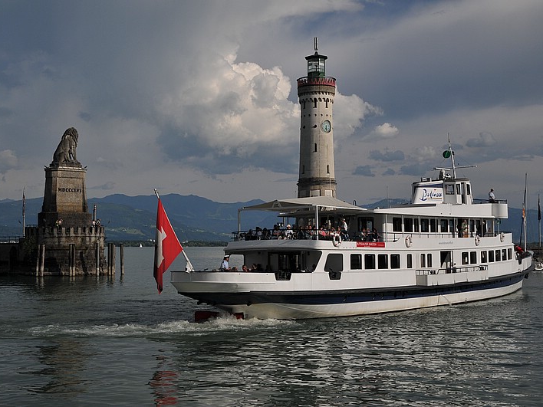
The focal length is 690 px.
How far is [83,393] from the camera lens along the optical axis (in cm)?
1972

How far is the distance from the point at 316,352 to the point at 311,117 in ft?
169

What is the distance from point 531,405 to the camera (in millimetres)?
18972

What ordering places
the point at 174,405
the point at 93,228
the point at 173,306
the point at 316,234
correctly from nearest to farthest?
1. the point at 174,405
2. the point at 316,234
3. the point at 173,306
4. the point at 93,228

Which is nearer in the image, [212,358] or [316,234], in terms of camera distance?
[212,358]

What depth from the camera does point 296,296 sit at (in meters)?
30.9

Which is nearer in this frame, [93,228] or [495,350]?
[495,350]

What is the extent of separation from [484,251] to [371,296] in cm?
1203

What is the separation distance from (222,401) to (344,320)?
14261 millimetres

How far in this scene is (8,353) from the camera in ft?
82.2

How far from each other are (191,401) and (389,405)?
5411 millimetres

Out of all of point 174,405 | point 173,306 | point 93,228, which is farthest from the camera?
point 93,228

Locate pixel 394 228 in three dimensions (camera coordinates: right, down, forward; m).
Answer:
(6.62, 1.32, 37.26)

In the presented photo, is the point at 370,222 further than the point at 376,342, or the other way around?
the point at 370,222

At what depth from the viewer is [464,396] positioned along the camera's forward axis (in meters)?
19.8

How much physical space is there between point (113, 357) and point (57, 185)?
53390 millimetres

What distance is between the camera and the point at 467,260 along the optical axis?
40935 millimetres

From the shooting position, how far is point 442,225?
40.1 metres

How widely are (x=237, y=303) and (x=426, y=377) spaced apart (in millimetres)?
10501

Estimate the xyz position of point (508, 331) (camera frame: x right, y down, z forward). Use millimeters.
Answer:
(10551, 5694, 30855)

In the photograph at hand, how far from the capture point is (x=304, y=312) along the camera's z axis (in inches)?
1251

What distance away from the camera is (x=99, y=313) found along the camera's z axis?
123 ft

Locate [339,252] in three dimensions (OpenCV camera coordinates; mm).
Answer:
(3213, 2324, 32741)
